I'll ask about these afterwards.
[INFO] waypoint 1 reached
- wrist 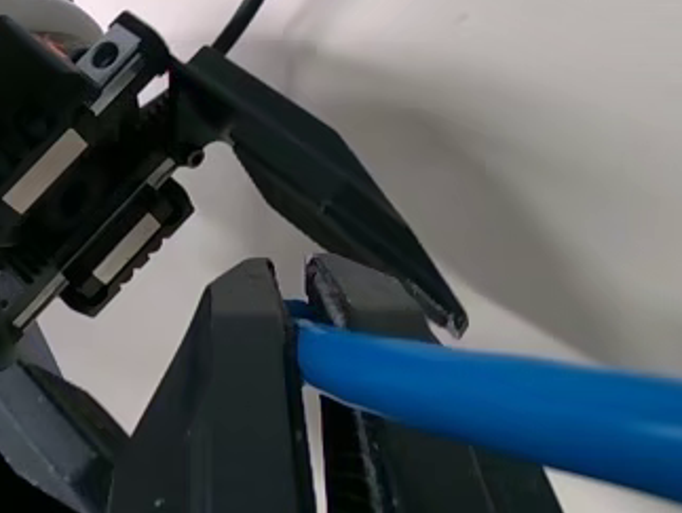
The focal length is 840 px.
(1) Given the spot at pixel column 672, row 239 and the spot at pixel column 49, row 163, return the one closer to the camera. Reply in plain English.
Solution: It looks like the spot at pixel column 49, row 163 is nearer.
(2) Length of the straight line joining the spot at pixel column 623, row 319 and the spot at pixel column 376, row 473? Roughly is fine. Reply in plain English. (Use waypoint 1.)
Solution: They're about 5 inches apart.
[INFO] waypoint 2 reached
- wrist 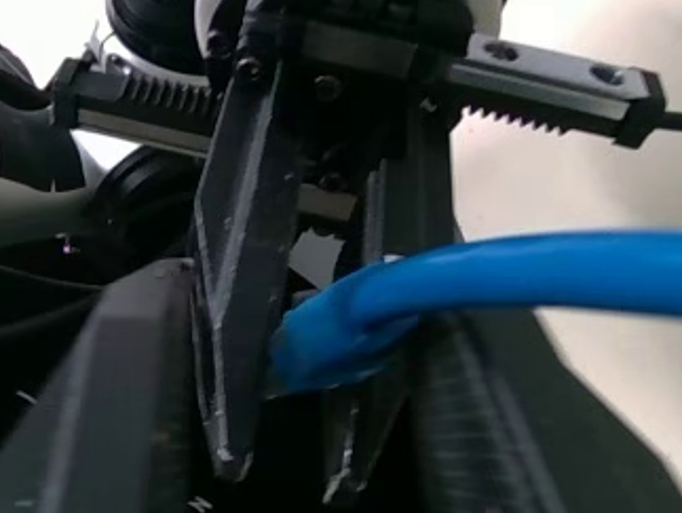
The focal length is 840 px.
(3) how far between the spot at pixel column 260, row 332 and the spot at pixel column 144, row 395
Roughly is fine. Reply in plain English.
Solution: My estimate is 1 inch.
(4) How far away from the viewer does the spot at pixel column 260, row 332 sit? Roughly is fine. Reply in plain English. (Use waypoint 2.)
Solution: Looks like 4 inches.
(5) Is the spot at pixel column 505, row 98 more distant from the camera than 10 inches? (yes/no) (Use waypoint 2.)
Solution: no
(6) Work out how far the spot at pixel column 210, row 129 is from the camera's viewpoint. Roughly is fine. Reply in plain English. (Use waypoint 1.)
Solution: That's 7 inches.
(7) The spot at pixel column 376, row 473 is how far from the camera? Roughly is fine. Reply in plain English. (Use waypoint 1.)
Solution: 3 inches from the camera.
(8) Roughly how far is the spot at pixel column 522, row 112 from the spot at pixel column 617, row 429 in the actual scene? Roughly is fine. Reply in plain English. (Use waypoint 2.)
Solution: Around 4 inches.
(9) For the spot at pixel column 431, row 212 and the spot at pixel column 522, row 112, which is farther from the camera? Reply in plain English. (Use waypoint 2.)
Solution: The spot at pixel column 522, row 112 is the farther one.
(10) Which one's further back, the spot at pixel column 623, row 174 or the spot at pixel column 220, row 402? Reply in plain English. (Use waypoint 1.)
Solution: The farther one is the spot at pixel column 623, row 174.
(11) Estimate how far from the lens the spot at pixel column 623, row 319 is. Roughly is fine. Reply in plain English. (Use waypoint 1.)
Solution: 7 inches.
